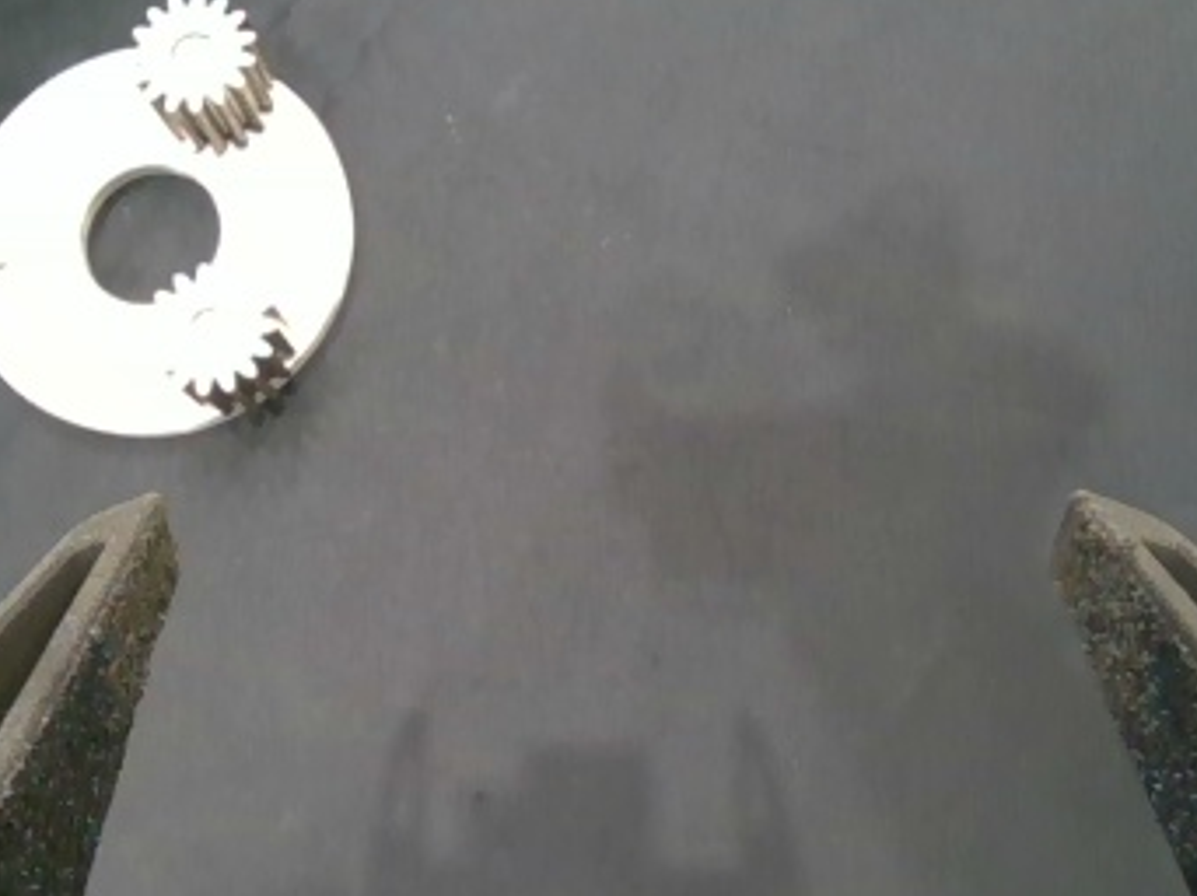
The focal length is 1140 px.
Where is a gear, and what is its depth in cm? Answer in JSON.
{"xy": [208, 85], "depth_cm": 36.1}
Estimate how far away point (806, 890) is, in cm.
35.2
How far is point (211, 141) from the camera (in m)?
0.38
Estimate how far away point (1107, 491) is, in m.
0.36
